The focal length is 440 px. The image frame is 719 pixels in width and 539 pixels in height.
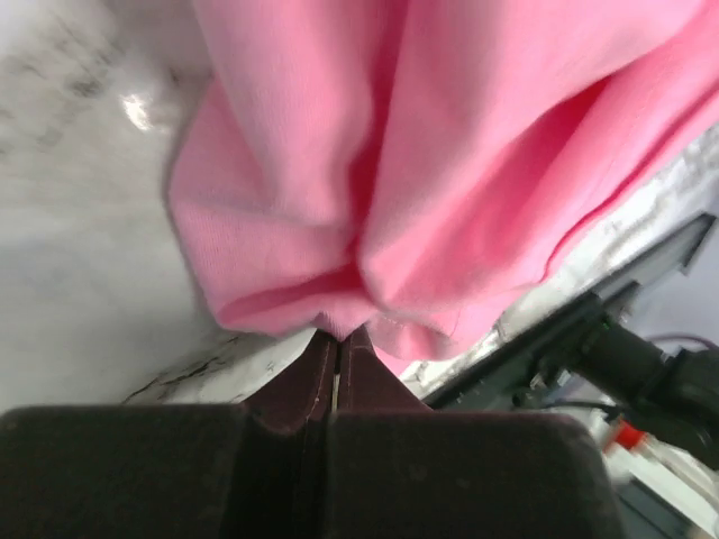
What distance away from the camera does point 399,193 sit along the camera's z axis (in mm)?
101

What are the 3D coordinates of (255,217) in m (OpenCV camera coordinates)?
(-0.025, -0.014, 0.104)

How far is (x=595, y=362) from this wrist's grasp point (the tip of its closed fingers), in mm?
342

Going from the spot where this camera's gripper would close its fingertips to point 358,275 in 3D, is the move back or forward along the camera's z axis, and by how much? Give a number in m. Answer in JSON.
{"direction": "back", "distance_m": 0.023}

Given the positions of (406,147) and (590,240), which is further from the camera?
(590,240)

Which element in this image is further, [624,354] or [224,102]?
[624,354]

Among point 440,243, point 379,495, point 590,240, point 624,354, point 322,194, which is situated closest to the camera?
point 379,495

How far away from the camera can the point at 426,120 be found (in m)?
0.091

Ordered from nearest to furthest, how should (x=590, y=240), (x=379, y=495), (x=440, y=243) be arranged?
(x=379, y=495) → (x=440, y=243) → (x=590, y=240)

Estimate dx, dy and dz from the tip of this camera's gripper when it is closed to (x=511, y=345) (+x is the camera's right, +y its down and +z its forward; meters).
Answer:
(0.115, 0.033, 0.171)

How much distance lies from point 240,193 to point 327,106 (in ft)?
0.090

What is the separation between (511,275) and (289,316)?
6.2 cm

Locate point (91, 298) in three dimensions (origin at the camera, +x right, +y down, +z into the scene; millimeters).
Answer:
(-61, 5, 99)

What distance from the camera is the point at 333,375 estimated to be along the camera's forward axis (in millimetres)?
98

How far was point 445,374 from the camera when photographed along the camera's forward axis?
0.261 meters

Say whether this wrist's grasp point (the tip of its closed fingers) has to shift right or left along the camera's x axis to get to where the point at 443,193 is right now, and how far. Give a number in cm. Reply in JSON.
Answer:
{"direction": "right", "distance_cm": 2.4}

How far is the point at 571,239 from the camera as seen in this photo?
0.408 ft

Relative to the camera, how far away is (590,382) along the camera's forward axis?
16.24 inches

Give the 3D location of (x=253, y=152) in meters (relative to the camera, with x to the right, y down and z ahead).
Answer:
(-0.022, -0.025, 0.090)

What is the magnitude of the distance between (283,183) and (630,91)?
0.269 feet

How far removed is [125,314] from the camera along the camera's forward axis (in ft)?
0.349

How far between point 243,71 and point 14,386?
86mm

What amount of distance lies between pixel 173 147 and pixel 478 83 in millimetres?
63

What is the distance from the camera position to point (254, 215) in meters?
0.104

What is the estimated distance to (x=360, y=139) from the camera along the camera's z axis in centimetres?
10.1
